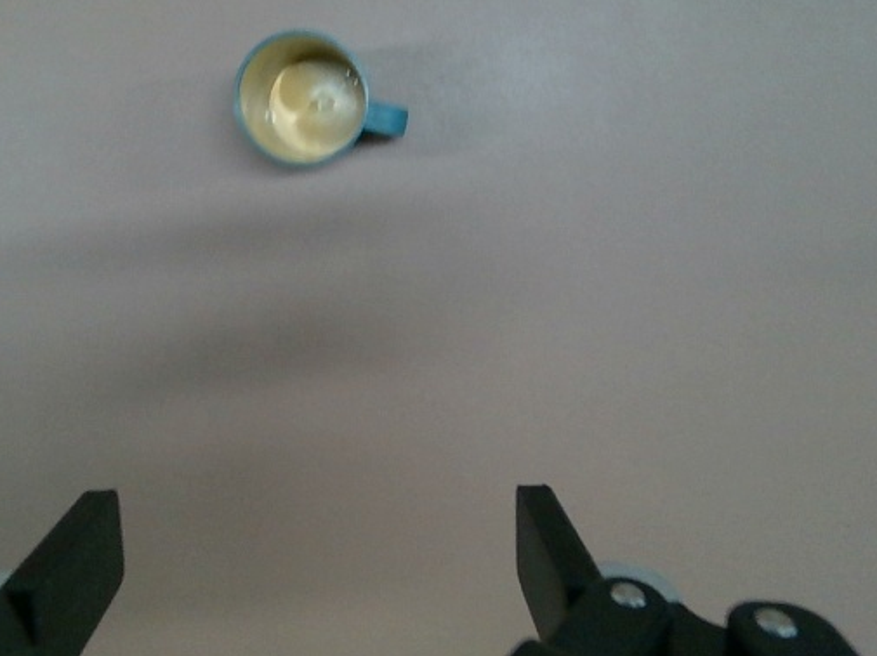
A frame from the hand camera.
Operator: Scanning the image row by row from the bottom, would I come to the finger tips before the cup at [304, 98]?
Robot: yes
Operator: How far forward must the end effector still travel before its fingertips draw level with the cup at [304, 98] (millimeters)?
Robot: 352 mm
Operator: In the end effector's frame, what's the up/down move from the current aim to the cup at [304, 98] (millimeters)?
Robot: up: 135 mm
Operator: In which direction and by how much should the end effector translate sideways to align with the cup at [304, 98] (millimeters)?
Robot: left: 31 mm
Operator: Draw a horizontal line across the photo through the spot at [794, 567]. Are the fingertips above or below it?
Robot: above
